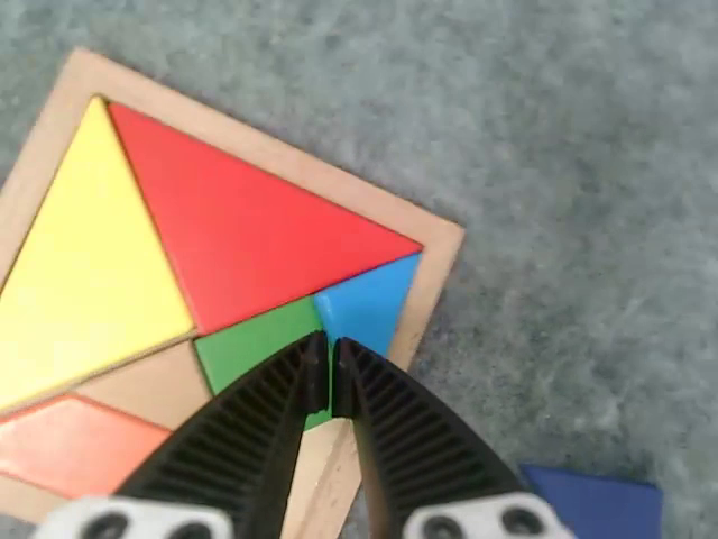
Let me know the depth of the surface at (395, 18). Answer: around 16.4 centimeters
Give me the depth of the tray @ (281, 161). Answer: around 14.9 centimeters
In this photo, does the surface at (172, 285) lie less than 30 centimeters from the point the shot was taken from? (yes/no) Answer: yes
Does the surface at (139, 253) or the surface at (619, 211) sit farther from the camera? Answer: the surface at (619, 211)
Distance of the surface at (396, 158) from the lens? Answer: around 16.3 centimeters
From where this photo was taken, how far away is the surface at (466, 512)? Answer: around 7.4 centimeters
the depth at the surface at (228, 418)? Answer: around 9.6 centimeters
